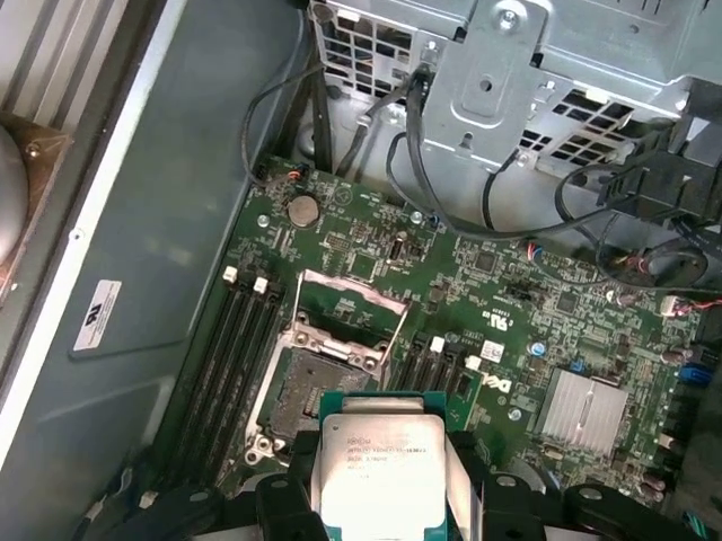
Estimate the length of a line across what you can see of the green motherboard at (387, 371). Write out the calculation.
Actual size ≈ 30.7 cm
Endpoints: (205, 311), (662, 463)
Size in the image = √((662 - 205)² + (463 - 311)²) = 482 px
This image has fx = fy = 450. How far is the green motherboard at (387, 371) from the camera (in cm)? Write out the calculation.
Depth = focal length × actual size / size in the image = 450 × 30.7 / 482 = 28.7 cm
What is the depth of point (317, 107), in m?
0.31
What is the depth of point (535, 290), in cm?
28.9
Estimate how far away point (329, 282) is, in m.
0.29
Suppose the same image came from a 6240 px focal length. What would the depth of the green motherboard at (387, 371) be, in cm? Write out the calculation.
Depth = focal length × actual size / size in the image = 6240 × 30.7 / 482 = 397.4 cm
